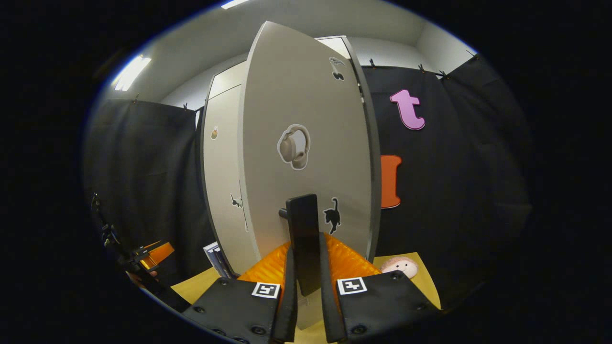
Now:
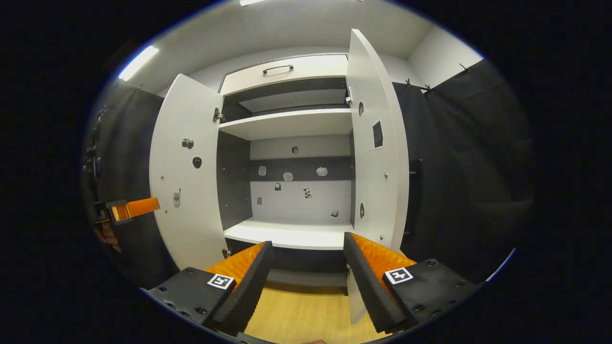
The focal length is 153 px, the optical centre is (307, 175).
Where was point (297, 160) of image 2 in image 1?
hidden
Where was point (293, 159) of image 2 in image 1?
hidden
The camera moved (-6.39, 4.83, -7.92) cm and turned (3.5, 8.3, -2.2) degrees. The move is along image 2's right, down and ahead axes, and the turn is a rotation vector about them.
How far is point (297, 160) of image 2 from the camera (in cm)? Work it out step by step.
Same point in image 1: hidden, so can't triangulate
Depth ≈ 70.8 cm
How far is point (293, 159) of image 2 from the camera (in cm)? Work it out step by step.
Same point in image 1: hidden, so can't triangulate
Depth ≈ 71.1 cm
